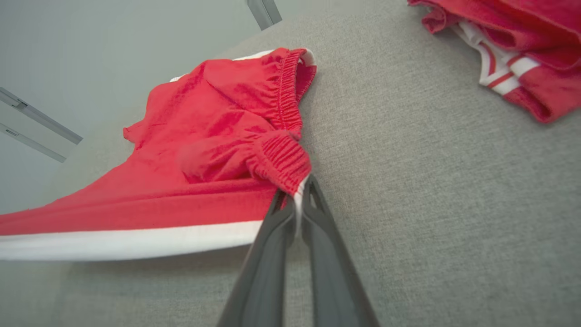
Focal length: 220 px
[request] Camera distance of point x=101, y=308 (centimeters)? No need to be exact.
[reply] 21 centimeters.
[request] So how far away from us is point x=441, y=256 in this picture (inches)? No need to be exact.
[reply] 5 inches.
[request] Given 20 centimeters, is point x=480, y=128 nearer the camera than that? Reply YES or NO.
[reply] YES.
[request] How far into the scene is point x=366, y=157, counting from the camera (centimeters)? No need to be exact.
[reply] 16 centimeters.
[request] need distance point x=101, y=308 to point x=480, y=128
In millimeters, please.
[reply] 346 millimeters.
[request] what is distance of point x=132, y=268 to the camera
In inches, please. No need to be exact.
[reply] 8 inches.
